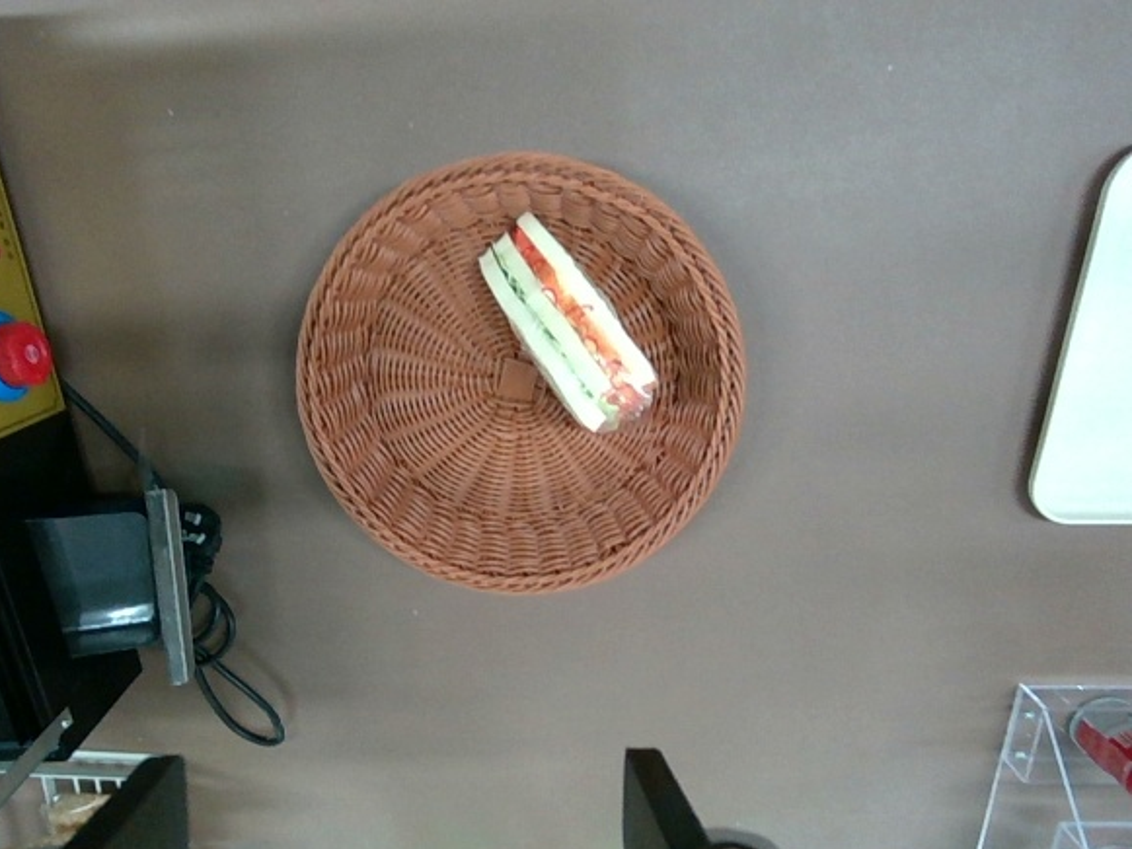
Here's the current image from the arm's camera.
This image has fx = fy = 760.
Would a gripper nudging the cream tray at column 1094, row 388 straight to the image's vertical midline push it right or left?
left

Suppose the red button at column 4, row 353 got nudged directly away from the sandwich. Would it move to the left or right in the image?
left

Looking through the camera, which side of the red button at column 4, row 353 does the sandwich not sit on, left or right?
left

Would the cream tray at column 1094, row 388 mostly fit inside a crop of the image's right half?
yes

